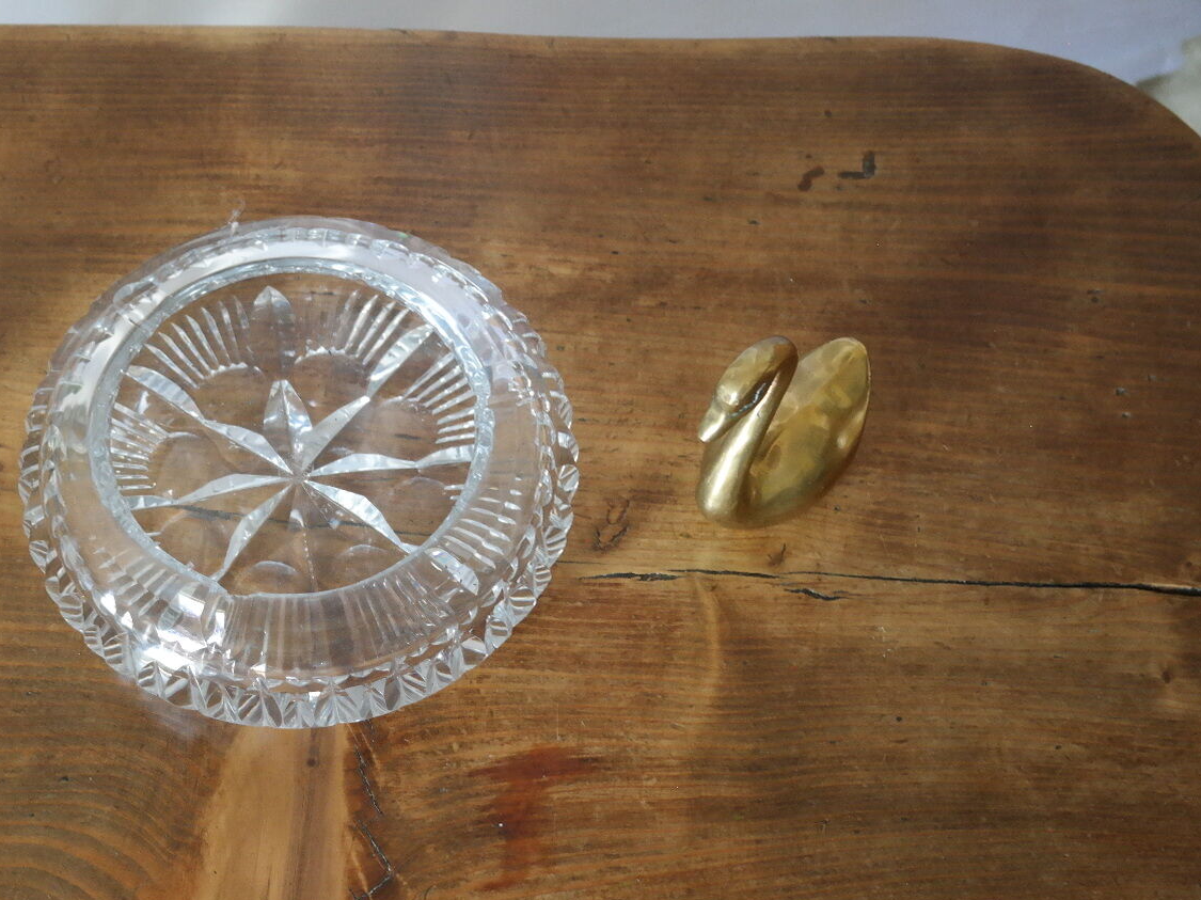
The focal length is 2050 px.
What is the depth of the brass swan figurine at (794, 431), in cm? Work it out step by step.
Endpoints: (773, 336), (773, 523)
Physical span ≈ 6.8 cm
Span in pixels = 523 - 336 = 187 px
Distance = focal length × physical span / span in pixels = 2050 × 6.8 / 187 = 74.5 cm
